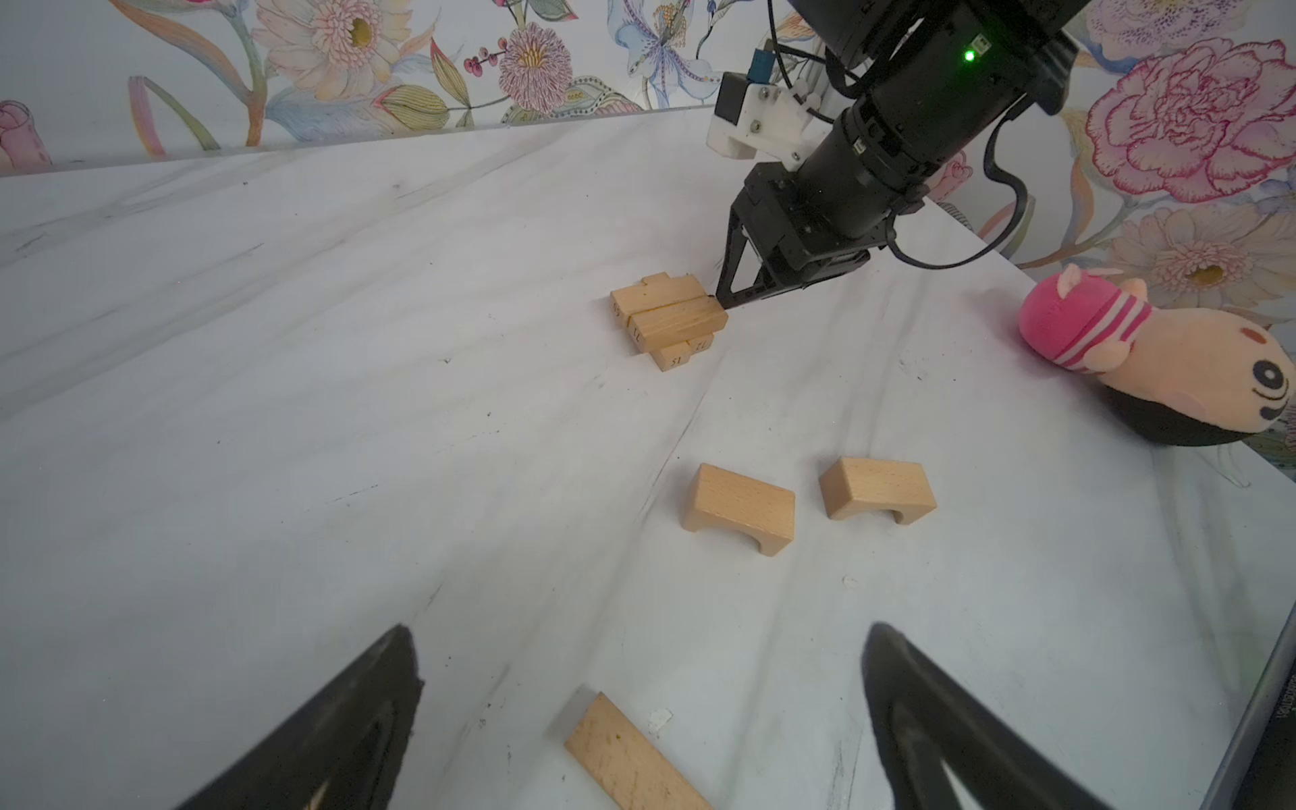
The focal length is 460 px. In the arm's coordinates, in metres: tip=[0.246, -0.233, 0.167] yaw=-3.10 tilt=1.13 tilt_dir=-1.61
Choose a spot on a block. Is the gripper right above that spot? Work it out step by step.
Block: pixel (736, 501)
Spot straight below the gripper: (583, 718)
Gap right in the image ≈ 0.080 m
Gap up in the image ≈ 0.098 m
Image right, in the arm's axes = (cos(yaw), sin(yaw)) = (cos(-3.10), sin(-3.10)) = (-0.999, -0.042)
Image up, in the arm's axes = (-sin(yaw), cos(yaw)) = (0.042, -0.999)
Move = gap right · image right + gap up · image up = 0.080 · (-0.999, -0.042) + 0.098 · (0.042, -0.999) = (-0.076, -0.101) m
Target = tip + move = (0.246, -0.233) + (-0.076, -0.101) = (0.170, -0.334) m
Distance to move = √((-0.076)² + (-0.101)²) = 0.126 m
Lined up (within 0.02 m)? 0.126 ≥ 0.02, so no
